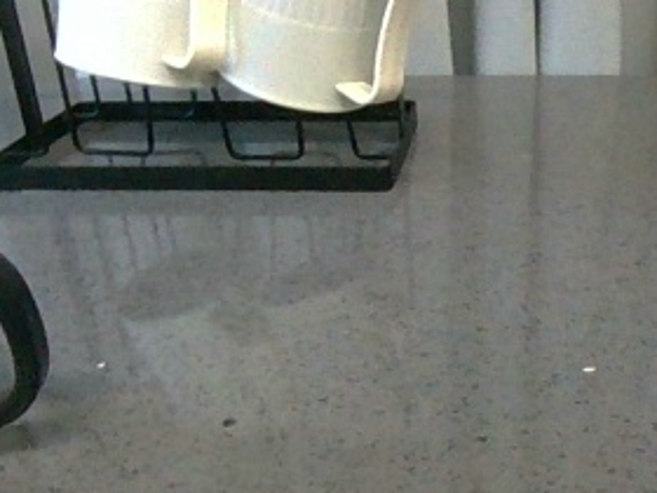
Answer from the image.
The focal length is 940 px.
Which is the more distant of the spot at (1,383) and the spot at (482,240)?
A) the spot at (1,383) B) the spot at (482,240)
-> B) the spot at (482,240)
Which is the more distant of the spot at (583,275) and the spot at (385,179)?
A) the spot at (583,275) B) the spot at (385,179)
-> B) the spot at (385,179)
Which is the more distant of the spot at (571,491) and the spot at (66,360)?
A) the spot at (66,360) B) the spot at (571,491)
-> A) the spot at (66,360)
Where along the depth axis is the spot at (212,226), counting from the camera?
A) 48cm B) 24cm
-> A) 48cm
Tell me how far it is between the spot at (1,383) and the spot at (571,491).
A) 21cm B) 10cm C) 5cm D) 44cm
-> A) 21cm
